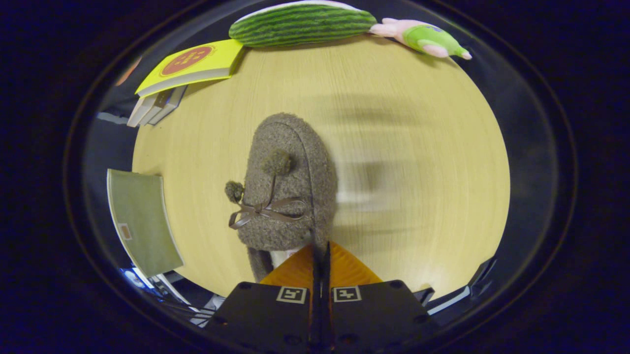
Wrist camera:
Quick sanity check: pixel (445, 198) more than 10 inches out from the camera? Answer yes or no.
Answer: no
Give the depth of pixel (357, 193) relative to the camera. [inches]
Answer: about 7.0 inches
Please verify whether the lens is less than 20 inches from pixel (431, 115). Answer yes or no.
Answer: yes
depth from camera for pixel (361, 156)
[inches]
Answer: about 7.0 inches
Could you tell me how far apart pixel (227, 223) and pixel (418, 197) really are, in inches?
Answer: about 10.2 inches
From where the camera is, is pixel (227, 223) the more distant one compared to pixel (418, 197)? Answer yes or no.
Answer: yes
